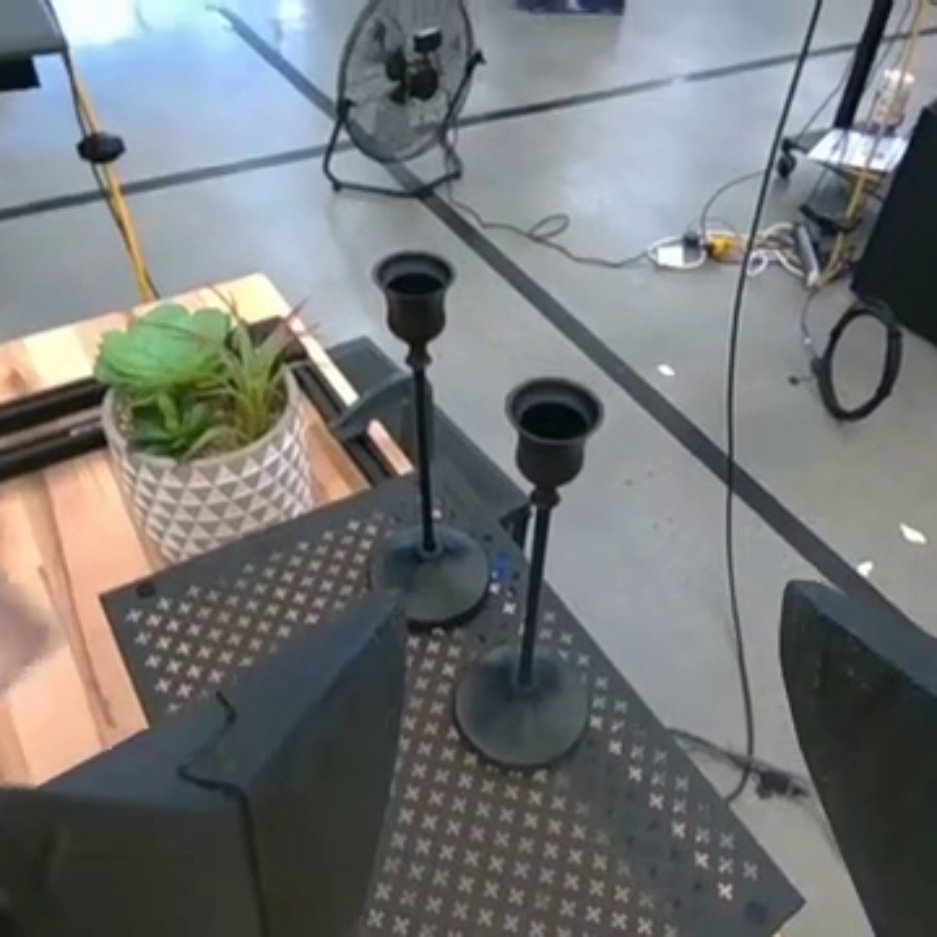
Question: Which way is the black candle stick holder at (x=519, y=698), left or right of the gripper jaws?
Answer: left

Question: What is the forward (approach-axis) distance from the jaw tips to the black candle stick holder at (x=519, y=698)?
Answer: 260 millimetres

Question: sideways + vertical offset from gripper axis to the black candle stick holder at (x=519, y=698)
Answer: left by 12 millimetres, down by 198 millimetres

